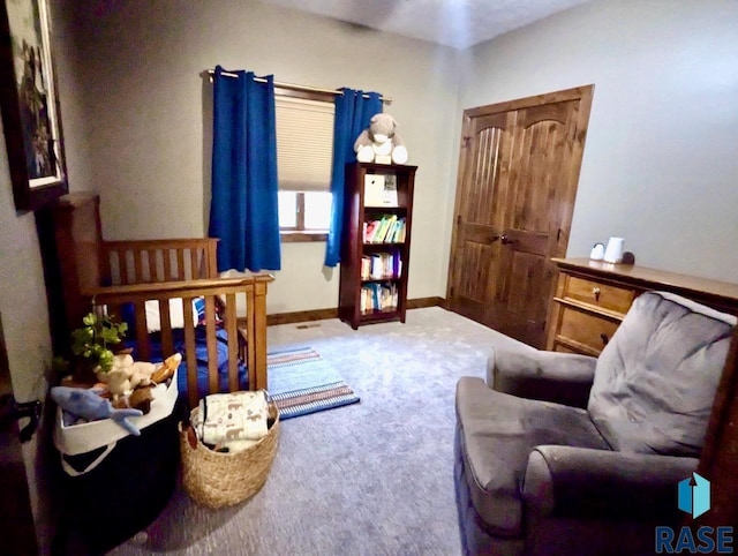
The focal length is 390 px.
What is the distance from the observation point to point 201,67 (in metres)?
2.82

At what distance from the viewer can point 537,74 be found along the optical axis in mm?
3064

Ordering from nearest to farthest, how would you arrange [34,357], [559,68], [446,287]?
1. [34,357]
2. [559,68]
3. [446,287]

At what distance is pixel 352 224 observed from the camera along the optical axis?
3.37m

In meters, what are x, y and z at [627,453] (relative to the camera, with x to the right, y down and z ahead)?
(0.75, 0.51, 1.12)

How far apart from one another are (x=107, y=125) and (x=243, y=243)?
1179 millimetres

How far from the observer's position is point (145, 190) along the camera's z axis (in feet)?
9.32

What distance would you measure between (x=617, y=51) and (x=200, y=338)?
125 inches

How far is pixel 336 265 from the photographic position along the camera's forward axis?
11.8ft

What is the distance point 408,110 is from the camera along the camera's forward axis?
362 cm

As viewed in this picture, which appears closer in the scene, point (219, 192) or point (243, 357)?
point (243, 357)

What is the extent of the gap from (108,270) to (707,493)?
278 centimetres

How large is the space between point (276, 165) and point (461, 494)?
2.59 meters

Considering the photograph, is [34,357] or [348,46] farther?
[348,46]

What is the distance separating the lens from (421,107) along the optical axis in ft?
12.1

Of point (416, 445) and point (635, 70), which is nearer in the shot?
point (416, 445)

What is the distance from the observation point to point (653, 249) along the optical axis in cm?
243

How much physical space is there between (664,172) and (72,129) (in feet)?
11.1

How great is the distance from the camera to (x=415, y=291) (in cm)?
414

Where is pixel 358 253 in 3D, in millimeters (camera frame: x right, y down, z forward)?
(-94, -212, 3328)

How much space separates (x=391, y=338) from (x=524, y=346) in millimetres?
1116

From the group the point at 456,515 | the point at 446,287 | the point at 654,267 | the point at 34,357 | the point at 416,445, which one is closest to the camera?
the point at 34,357

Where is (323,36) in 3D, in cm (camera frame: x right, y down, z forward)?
(-37, -196, 315)
